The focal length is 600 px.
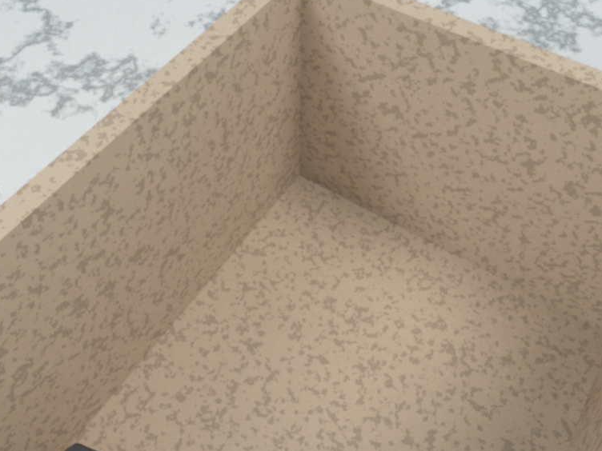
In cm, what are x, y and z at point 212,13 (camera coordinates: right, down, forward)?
(-8.3, -20.0, 56.5)

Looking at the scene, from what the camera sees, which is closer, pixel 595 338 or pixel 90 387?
pixel 90 387

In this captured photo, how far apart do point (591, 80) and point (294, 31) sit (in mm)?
157

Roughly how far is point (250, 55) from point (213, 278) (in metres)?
0.16

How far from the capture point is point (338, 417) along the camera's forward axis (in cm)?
34.9

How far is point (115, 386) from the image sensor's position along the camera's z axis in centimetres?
35.3

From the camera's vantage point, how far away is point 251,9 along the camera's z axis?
0.969 ft

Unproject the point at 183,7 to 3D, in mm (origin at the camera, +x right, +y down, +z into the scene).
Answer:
(-112, -208, 570)

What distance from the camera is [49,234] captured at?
0.24 meters

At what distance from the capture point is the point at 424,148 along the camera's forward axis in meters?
0.35

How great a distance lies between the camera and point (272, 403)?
13.91 inches

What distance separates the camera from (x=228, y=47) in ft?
0.94

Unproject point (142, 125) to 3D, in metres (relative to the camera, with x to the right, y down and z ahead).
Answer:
(-0.069, -0.043, 0.258)

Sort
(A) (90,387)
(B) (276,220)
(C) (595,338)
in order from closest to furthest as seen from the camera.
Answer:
(A) (90,387) < (C) (595,338) < (B) (276,220)

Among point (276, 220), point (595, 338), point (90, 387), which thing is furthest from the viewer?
point (276, 220)

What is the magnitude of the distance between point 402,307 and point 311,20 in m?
0.19

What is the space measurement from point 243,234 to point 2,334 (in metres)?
0.19

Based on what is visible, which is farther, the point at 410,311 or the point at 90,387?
the point at 410,311

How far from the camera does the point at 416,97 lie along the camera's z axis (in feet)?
1.08

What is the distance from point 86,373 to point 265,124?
0.17 m

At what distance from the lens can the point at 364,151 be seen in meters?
0.39

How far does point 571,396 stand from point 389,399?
10.8 centimetres
